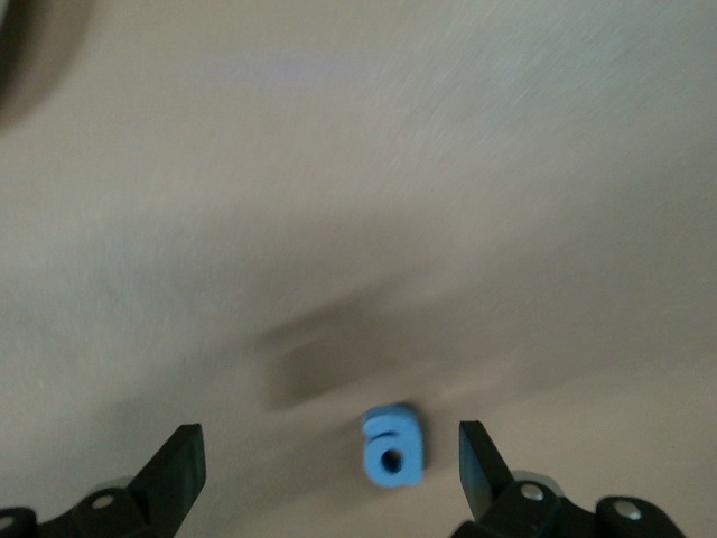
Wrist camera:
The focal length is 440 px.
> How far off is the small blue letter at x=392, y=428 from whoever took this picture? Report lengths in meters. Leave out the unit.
0.175
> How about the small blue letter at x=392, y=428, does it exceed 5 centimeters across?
No
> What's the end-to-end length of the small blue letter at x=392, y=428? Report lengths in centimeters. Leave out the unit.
3.4
